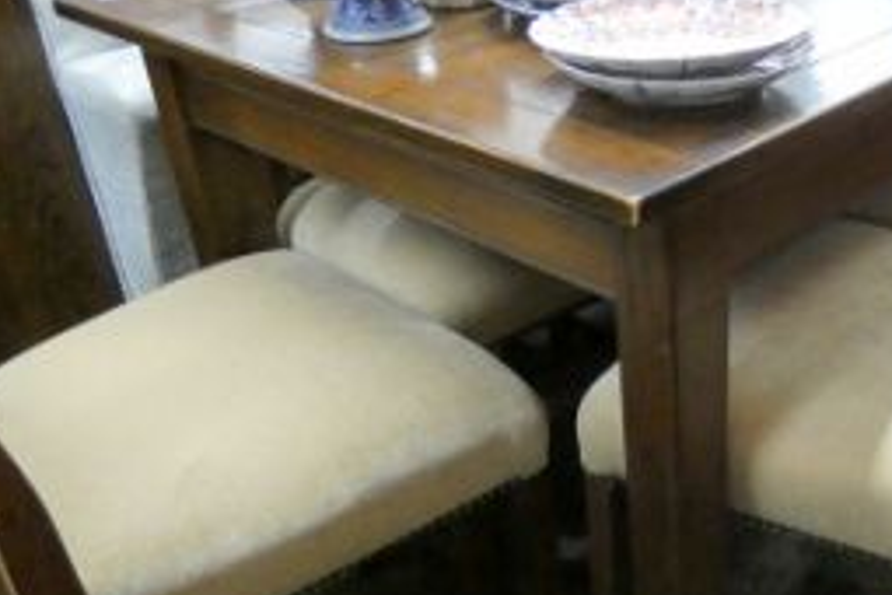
What is the distance between the camera and pixel 232,201?
A. 1.90 meters
B. 3.42 meters
Answer: A
Which of pixel 239,334 or pixel 659,285 is the shorter distance from the camera?
A. pixel 239,334
B. pixel 659,285
Answer: B
Please tell me the depth of the patterned ceramic plate near 669,33 as seen from the camera.
A. 0.38 meters
B. 0.92 meters
C. 0.59 meters
D. 1.42 meters
Answer: D
how far away is pixel 369,484 from the camera in this shot
A. 1.42 meters
B. 0.60 meters
C. 0.93 meters
Answer: A
